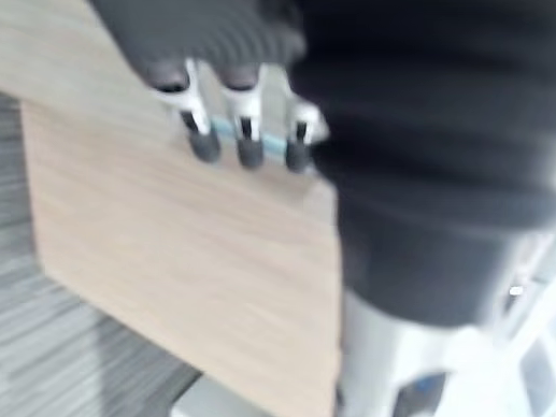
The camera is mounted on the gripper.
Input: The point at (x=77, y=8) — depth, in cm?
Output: 13.6 centimeters or so.
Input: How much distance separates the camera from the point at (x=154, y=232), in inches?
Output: Roughly 23.2 inches from the viewpoint.
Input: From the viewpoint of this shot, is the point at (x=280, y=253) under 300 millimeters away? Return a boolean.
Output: false
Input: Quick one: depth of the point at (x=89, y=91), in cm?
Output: That's 15.4 centimeters.
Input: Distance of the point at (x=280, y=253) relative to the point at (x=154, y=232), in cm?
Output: It comes to 24.9 centimeters.
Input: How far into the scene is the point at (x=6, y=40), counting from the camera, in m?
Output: Around 0.157 meters.
